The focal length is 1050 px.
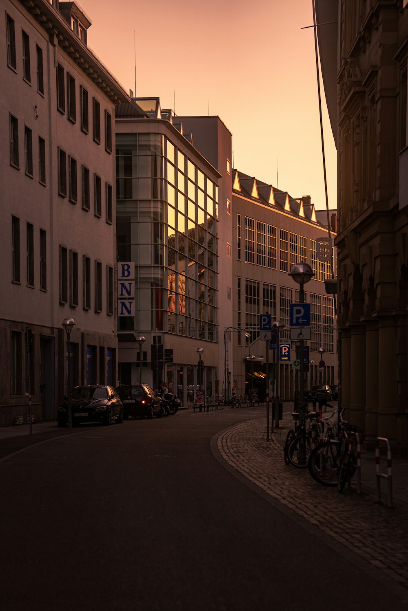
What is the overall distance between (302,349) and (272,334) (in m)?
11.7

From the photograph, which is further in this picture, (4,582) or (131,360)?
(131,360)

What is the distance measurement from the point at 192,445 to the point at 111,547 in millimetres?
15639

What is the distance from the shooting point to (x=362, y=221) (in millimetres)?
24266

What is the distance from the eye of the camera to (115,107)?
7194cm

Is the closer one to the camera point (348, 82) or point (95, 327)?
point (348, 82)

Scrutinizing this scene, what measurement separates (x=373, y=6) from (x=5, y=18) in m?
19.1

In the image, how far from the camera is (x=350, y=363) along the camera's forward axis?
28.1m

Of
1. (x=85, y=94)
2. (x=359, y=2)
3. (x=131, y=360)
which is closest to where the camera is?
(x=359, y=2)

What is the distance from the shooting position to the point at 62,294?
46.2 meters

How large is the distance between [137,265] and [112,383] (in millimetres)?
14735

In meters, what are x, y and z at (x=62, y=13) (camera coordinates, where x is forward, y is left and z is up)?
(50.59, 6.83, 14.12)

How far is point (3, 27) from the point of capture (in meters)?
38.2

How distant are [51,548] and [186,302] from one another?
66.8 metres

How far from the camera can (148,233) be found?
2741 inches

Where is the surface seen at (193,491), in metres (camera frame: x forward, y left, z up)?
(14.27, 0.15, -2.53)

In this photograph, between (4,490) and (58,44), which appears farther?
(58,44)

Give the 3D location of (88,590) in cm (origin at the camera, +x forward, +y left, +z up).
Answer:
(744, 82, -203)

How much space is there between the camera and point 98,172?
5303 cm

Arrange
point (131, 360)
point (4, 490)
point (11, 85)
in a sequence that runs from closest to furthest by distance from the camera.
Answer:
point (4, 490)
point (11, 85)
point (131, 360)

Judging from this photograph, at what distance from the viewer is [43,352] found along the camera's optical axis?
1736 inches

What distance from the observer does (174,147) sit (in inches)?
2928

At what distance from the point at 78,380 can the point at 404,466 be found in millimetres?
30434
